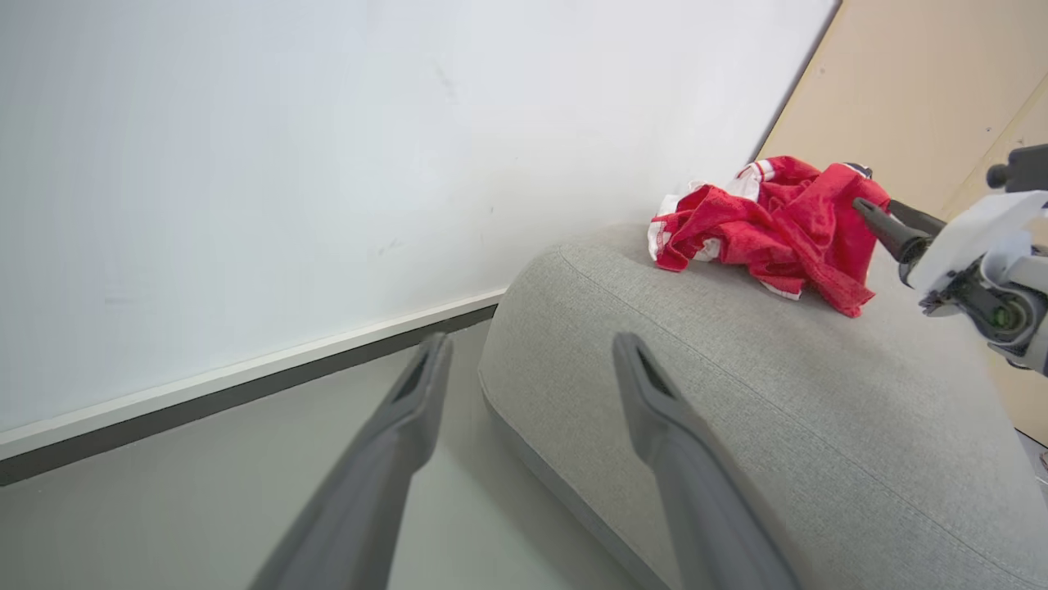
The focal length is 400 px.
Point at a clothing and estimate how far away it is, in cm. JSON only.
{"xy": [770, 222], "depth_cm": 41.6}
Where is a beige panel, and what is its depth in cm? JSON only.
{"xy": [917, 81], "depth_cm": 116.1}
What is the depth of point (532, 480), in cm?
58.1
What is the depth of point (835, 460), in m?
0.306
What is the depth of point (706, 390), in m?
0.352
